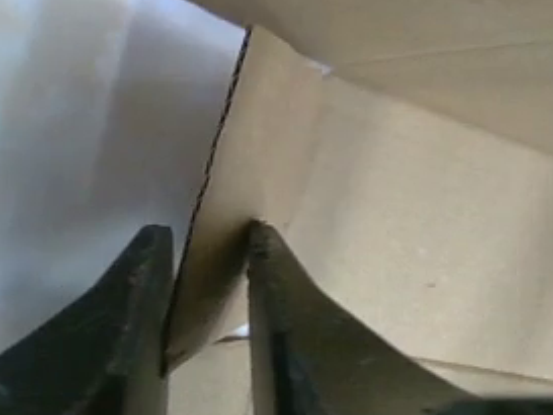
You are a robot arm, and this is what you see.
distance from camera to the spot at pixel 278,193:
16.8 cm
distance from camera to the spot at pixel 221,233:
15.1 cm
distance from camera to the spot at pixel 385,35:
15.0 cm
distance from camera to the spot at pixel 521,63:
15.3 cm
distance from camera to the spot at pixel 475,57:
15.4 cm
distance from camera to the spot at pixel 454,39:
14.7 cm
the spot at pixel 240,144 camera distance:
15.0 cm
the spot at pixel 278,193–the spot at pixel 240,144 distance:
2.1 cm
